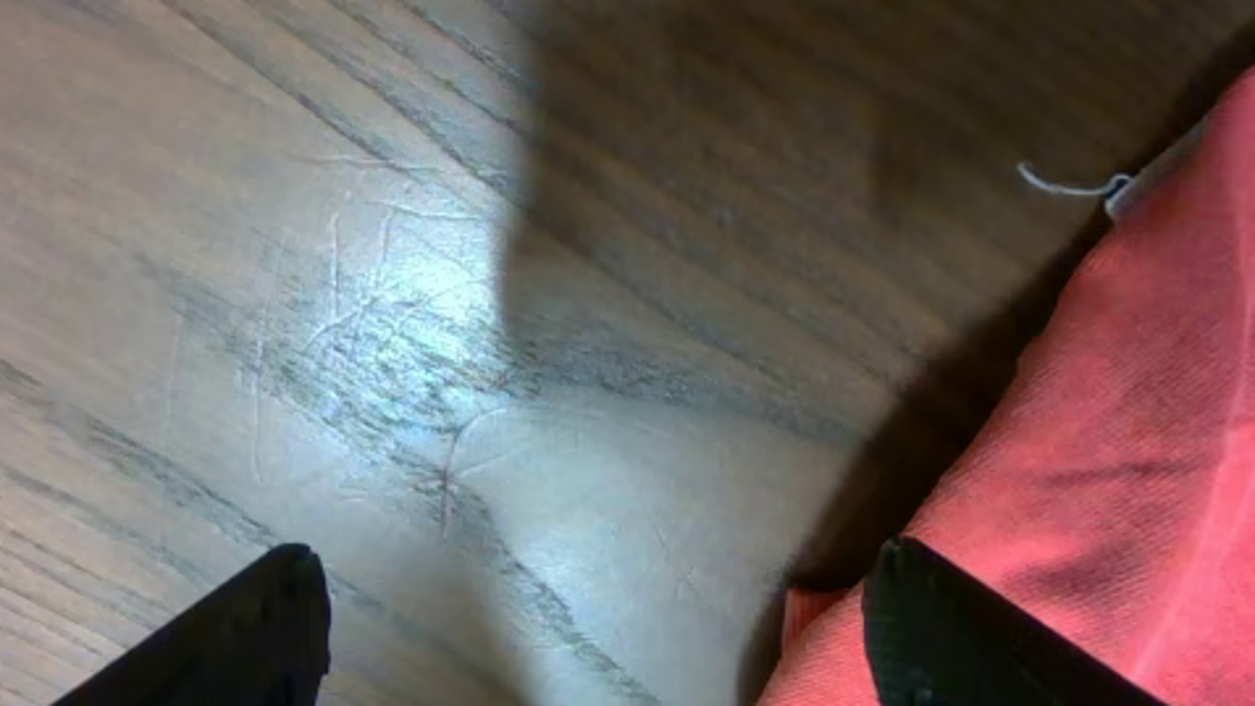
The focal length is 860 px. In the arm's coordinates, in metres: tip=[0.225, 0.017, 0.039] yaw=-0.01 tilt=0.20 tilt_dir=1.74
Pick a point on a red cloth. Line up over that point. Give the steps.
Red cloth: at (1182, 497)
Where the gripper would land: (602, 402)
Gap right in the image ≈ 0.093 m
Gap up in the image ≈ -0.010 m
Image right, in the arm's axes = (cos(yaw), sin(yaw)) = (cos(-0.01), sin(-0.01)) = (1.000, -0.010)
Image up, in the arm's axes = (-sin(yaw), cos(yaw)) = (0.010, 1.000)
Move = gap right × image right + gap up × image up = 0.093 × (1.000, -0.010) + (-0.010) × (0.010, 1.000) = (0.093, -0.011) m
Goal = tip + move = (0.225, 0.017) + (0.093, -0.011) = (0.318, 0.006) m
Distance to move = √(0.093² + (-0.011)²) = 0.094 m
Lined up before the move (within 0.02 m)? 0.094 ≥ 0.02, so no
